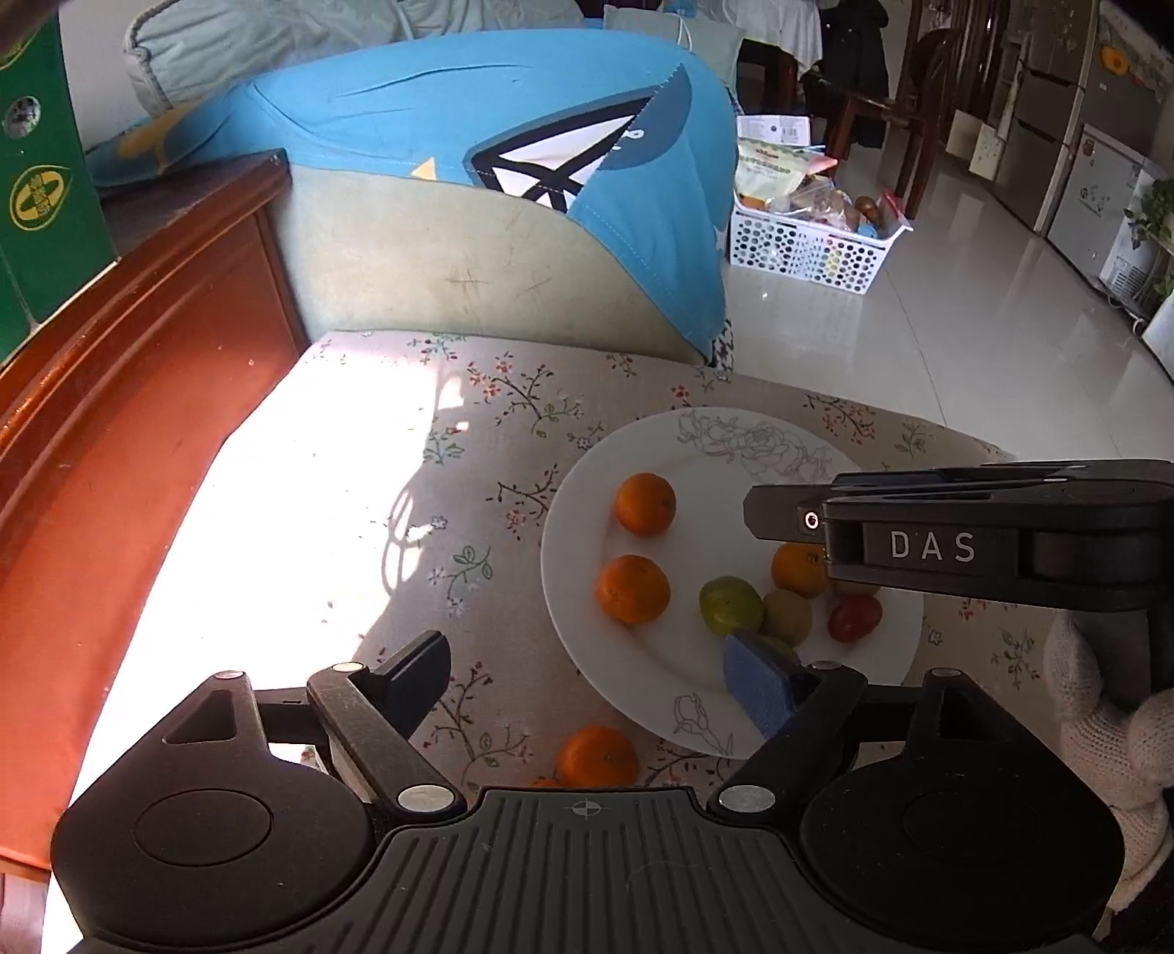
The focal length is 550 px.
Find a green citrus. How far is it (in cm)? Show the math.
Position in the image: (731, 606)
Opposite edges: (700, 609), (762, 600)
Apparent size = √((762 - 700)² + (609 - 600)²) = 63 px
Real size ≈ 2.9 cm
Depth = focal length × real size / apparent size = 550 × 2.9 / 63 = 25.3 cm
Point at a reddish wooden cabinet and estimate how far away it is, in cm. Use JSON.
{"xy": [133, 412], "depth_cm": 22.8}
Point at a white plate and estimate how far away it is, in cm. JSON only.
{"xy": [705, 456], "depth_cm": 31.2}
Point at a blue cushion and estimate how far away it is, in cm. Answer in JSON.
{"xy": [470, 147], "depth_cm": 26.8}
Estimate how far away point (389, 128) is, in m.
0.260
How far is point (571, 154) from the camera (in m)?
0.264
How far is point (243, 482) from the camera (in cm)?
30.1
